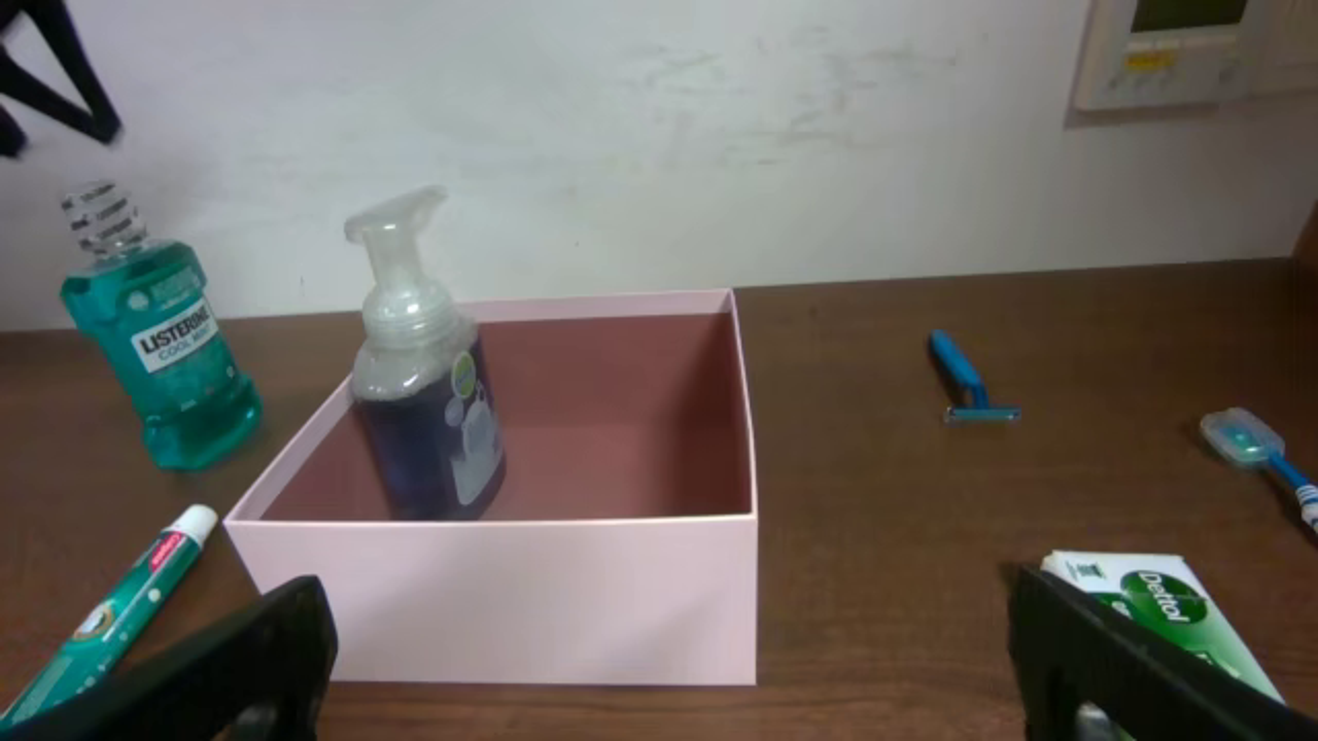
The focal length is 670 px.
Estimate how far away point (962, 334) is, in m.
0.516
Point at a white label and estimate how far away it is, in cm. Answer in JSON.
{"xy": [176, 338], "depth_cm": 40.2}
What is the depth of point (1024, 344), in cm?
49.3
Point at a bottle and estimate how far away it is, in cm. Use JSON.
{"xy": [134, 299], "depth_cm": 38.2}
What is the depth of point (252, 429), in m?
0.467
